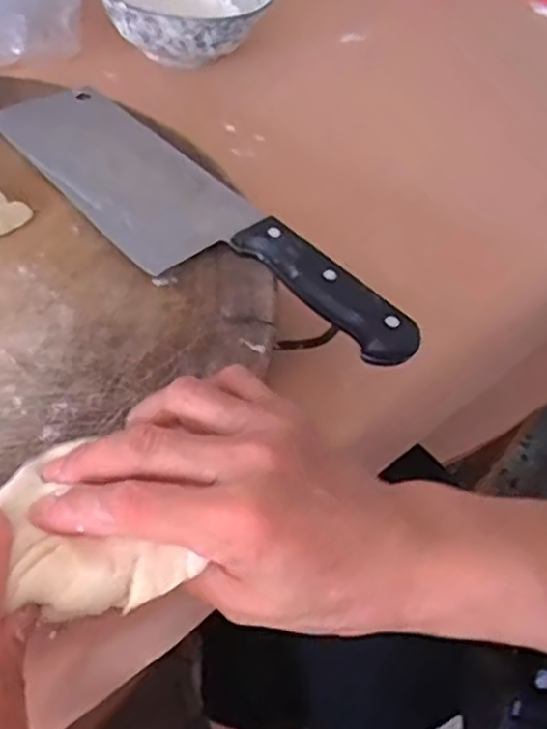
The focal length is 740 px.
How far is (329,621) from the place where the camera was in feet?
0.875

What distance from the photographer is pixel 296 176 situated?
0.976 meters

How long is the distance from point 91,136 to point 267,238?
0.145 m

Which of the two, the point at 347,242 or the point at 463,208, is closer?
the point at 463,208

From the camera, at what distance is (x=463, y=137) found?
812mm

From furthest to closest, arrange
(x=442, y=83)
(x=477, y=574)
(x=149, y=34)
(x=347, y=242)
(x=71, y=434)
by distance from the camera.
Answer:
(x=347, y=242), (x=442, y=83), (x=149, y=34), (x=71, y=434), (x=477, y=574)

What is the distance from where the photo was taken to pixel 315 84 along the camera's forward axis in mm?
873

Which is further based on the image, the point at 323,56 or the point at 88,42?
the point at 323,56

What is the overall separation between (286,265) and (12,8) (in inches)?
13.10

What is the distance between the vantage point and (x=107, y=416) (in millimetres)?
329

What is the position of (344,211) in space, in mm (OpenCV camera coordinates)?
(93, -201, 968)

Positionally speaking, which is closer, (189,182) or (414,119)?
(189,182)

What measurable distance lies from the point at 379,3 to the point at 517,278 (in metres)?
0.357

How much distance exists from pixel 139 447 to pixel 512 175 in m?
0.641

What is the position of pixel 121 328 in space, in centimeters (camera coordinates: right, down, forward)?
(-7.4, -1.8, 36.0)

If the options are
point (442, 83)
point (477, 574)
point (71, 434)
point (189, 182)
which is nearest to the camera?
point (477, 574)

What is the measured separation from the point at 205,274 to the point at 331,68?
1.823ft

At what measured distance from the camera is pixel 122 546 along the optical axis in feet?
0.861

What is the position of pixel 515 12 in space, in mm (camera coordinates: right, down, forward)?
(254, -368, 755)

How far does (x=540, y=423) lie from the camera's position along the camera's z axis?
134.4 centimetres

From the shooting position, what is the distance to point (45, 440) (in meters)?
0.317

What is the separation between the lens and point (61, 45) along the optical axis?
56.3 cm

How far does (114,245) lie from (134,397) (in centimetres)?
9.7
